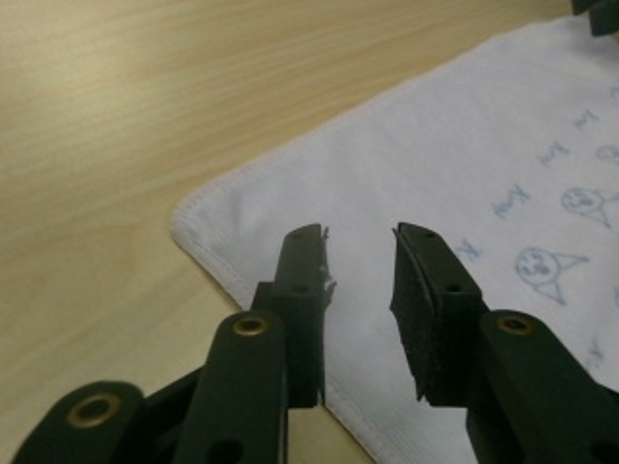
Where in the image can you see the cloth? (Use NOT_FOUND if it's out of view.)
<492, 145>

